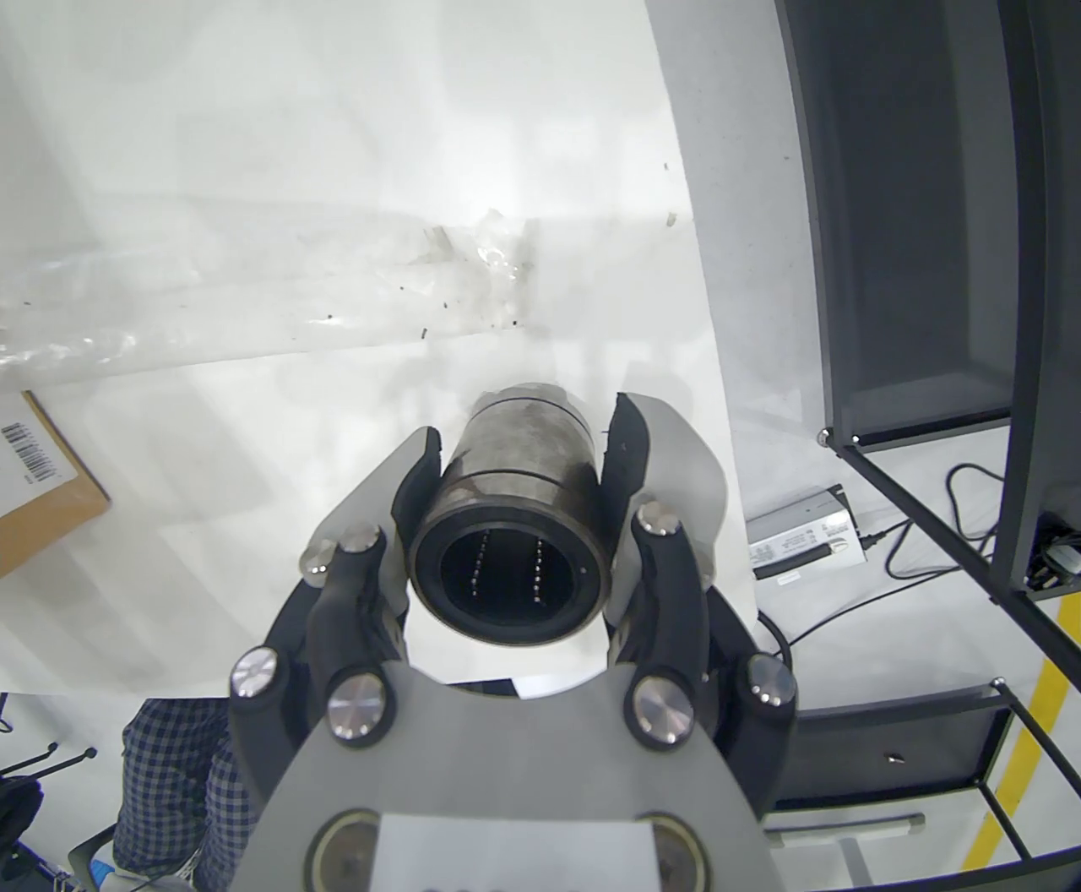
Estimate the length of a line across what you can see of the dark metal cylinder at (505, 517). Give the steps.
Real span ≈ 4.2 cm
Edges: (418, 531), (598, 504)
Apparent span = √((598 - 418)² + (531 - 504)²) = 182 px
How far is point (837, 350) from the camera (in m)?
0.65
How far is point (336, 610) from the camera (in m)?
0.07
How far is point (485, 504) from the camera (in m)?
0.09
